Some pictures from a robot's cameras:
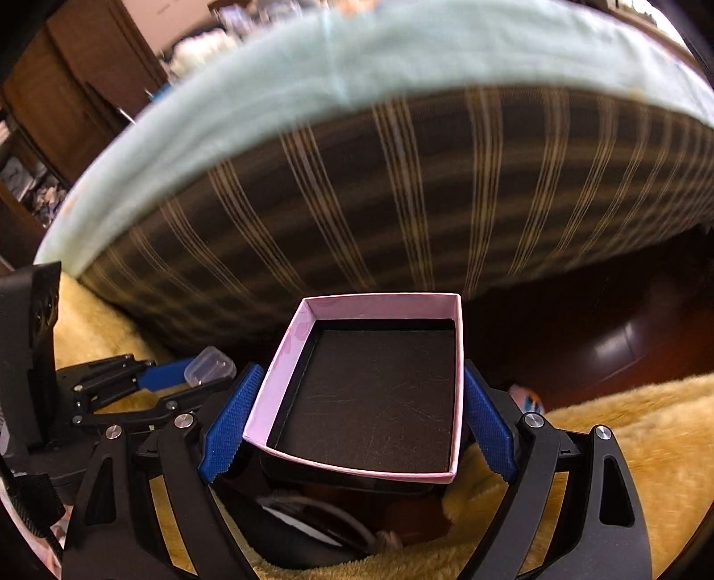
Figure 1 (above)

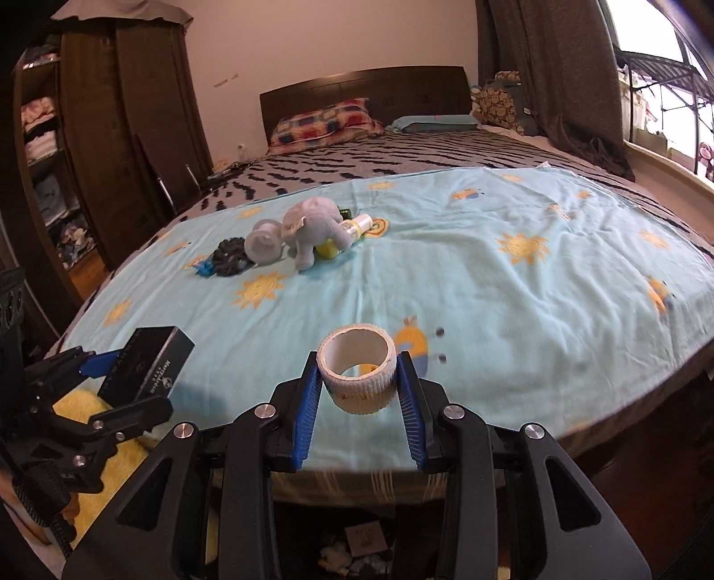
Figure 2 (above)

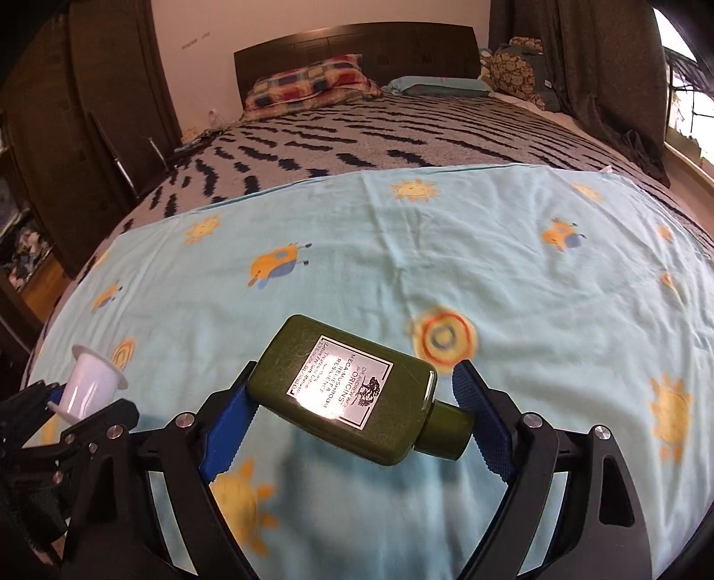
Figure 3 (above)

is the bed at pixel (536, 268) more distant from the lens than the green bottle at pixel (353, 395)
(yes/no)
Yes.
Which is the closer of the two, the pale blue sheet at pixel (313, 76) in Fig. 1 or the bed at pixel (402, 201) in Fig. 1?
The pale blue sheet.
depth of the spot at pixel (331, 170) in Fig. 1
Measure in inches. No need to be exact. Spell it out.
Four inches.
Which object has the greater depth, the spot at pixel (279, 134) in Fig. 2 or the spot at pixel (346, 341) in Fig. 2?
The spot at pixel (279, 134) in Fig. 2.
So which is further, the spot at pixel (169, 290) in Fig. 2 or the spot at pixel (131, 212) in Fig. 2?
The spot at pixel (131, 212) in Fig. 2.
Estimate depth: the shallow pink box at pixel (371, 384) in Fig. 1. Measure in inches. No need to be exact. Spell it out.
Four inches.
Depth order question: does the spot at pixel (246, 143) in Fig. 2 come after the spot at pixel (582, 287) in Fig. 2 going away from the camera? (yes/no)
Yes.
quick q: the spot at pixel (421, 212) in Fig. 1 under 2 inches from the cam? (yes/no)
No.
